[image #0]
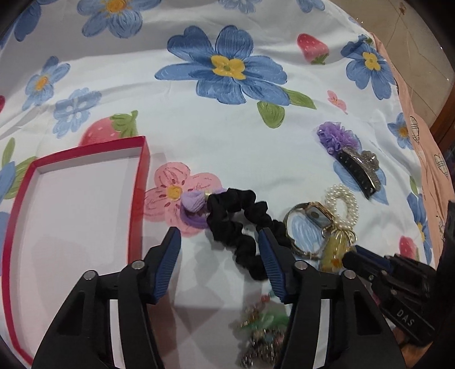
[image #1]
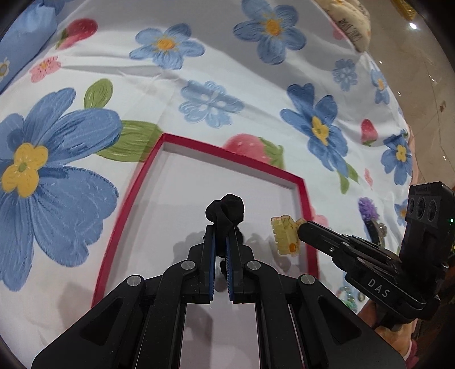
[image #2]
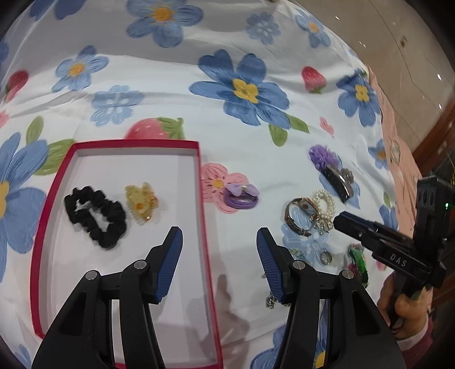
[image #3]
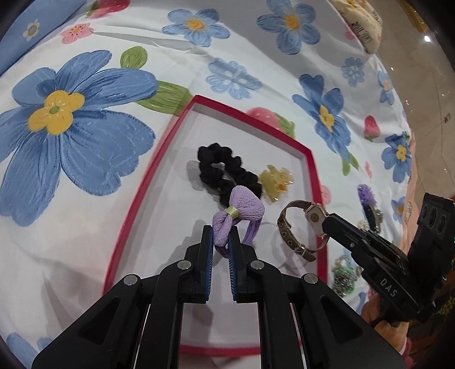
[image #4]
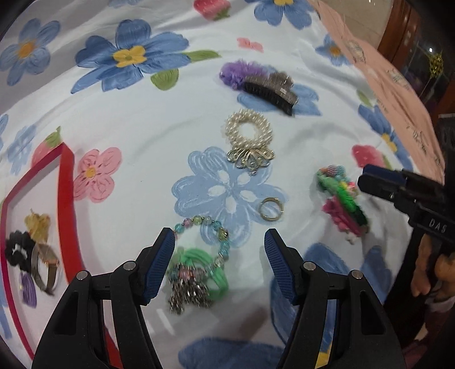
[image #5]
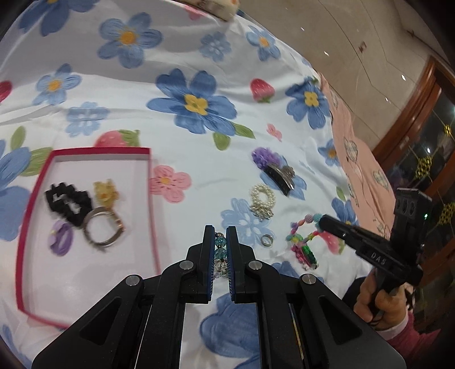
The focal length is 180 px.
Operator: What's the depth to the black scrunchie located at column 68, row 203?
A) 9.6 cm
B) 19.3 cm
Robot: B
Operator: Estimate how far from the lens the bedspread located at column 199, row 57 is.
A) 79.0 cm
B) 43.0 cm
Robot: B
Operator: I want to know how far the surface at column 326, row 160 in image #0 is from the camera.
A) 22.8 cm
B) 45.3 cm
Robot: A
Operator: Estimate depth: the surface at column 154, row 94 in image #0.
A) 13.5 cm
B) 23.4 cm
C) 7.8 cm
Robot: B
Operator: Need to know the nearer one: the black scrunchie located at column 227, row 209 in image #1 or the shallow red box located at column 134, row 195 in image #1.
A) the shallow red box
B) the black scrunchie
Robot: B
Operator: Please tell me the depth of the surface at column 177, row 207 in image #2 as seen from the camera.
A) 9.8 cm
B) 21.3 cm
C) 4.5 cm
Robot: B
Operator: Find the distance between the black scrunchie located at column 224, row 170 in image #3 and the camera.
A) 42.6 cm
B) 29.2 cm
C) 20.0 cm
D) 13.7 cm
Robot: C
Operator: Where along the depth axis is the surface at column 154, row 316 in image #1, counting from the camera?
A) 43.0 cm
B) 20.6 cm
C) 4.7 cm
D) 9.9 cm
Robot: C
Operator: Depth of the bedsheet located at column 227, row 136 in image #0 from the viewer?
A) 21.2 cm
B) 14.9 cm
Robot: A
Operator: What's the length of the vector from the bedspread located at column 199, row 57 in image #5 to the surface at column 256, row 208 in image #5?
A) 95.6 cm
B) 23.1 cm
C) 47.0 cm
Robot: C
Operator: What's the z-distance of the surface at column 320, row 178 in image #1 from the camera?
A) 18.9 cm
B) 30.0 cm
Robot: B
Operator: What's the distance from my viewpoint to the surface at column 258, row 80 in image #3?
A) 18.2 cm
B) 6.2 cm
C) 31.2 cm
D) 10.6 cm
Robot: C
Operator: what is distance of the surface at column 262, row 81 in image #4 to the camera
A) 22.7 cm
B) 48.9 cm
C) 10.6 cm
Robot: A
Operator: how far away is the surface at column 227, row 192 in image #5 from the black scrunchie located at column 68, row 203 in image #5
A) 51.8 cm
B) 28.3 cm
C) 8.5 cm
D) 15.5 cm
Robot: B
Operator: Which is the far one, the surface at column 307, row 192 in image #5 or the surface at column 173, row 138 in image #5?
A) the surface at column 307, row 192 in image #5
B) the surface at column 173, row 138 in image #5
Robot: A
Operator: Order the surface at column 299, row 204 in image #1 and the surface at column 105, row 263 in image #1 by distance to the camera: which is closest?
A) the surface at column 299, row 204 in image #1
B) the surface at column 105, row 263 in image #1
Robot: B
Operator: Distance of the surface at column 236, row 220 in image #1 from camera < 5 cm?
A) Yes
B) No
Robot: B
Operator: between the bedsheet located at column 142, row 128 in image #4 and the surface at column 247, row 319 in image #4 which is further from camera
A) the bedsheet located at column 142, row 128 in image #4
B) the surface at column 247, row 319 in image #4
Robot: A
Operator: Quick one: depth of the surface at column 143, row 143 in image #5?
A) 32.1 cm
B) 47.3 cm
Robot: A
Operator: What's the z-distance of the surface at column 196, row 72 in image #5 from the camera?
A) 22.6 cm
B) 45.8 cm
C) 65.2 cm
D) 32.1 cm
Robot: B
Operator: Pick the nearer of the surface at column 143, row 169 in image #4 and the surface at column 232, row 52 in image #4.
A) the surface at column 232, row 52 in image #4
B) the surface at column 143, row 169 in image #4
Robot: B
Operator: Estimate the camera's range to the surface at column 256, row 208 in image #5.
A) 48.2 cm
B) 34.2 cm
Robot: B
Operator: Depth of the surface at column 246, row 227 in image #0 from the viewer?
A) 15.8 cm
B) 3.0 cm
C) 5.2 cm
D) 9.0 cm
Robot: A
